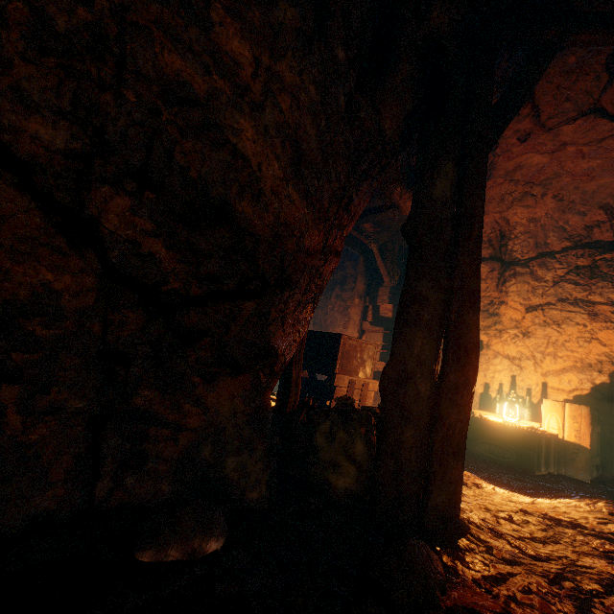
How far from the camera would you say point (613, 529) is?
99.6 inches

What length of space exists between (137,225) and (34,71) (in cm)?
66

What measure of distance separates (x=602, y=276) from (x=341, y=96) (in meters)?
5.86

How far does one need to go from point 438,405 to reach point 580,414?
427 cm

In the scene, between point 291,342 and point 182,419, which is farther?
point 291,342

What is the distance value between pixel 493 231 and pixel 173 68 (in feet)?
21.7

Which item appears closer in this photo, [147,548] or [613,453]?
[147,548]

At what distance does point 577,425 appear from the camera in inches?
183

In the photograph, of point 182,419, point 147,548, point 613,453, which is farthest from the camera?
point 613,453

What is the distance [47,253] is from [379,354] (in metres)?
7.41

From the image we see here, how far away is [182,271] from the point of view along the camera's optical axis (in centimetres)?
171

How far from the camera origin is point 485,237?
6.44 metres

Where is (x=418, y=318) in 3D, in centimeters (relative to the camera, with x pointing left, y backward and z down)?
(-77, -213, 8)

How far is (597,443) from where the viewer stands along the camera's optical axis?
4867 millimetres

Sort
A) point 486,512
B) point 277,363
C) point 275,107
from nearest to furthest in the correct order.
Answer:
1. point 275,107
2. point 277,363
3. point 486,512

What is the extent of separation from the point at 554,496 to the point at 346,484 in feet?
9.41

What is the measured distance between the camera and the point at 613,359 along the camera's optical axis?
5090 millimetres

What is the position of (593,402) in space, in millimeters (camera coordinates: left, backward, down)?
(-4861, -5211, 1620)

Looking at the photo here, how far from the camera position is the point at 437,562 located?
1.48 meters

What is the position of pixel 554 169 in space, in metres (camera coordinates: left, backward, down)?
(-3.86, -4.78, -2.14)

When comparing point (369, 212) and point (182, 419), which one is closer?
point (182, 419)

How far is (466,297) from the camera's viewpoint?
2.18 m

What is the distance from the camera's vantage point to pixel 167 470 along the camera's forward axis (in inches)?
74.7
